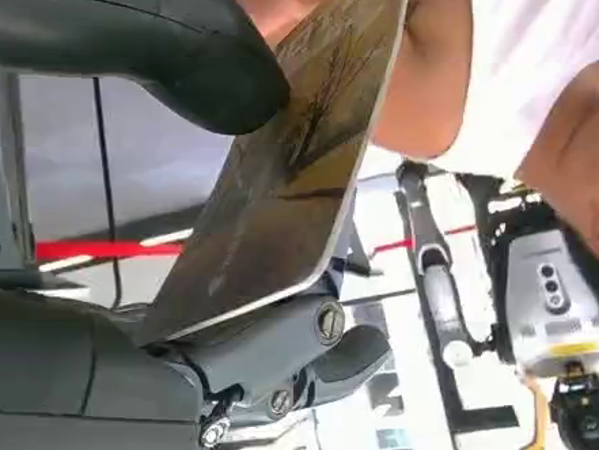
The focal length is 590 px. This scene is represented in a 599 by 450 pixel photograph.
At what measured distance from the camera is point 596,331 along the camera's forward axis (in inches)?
63.97

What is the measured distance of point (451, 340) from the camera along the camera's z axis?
1.801 m

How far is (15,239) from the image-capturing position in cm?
117.0

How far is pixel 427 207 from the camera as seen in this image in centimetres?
188.9
